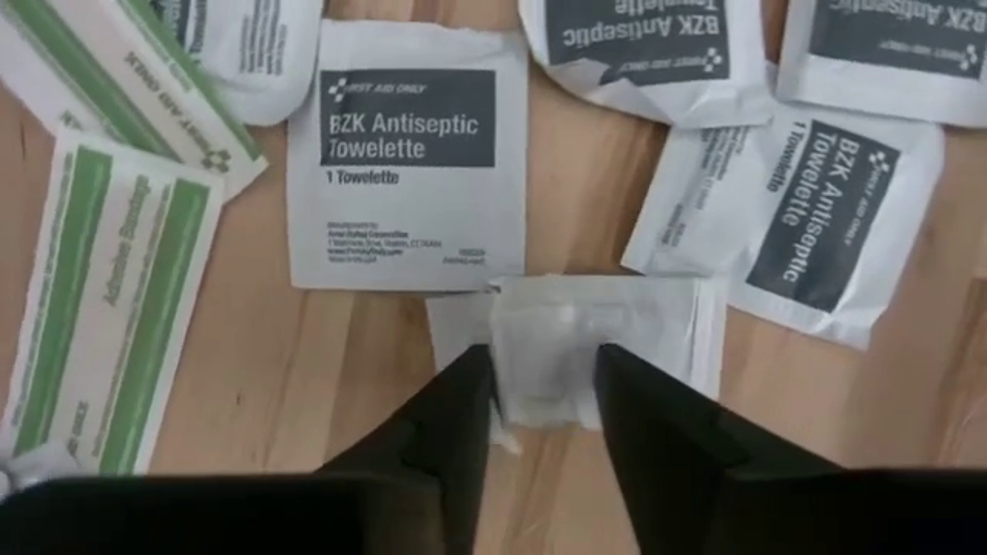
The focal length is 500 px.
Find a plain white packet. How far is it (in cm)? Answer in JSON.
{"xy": [677, 333], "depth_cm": 10.6}
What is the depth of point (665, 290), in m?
0.105
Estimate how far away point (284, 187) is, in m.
0.104
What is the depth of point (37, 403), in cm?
10.9
